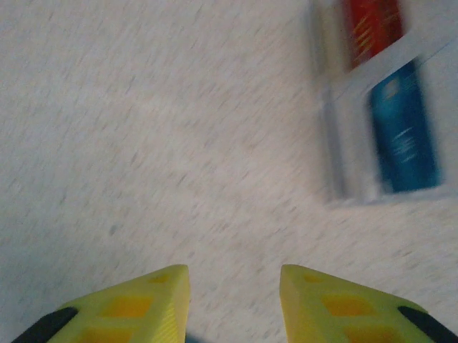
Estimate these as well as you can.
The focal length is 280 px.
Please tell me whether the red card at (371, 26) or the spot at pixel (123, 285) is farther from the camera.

My answer is the red card at (371, 26).

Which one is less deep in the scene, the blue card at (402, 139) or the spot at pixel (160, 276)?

The spot at pixel (160, 276), it seems.

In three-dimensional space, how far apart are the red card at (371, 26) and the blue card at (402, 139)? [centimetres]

It comes to 8.9 cm.

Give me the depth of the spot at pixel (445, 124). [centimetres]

The depth is 16.7 cm.

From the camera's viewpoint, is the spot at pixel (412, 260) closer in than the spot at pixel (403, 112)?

No

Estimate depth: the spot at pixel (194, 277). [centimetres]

It's 25.2 cm away.

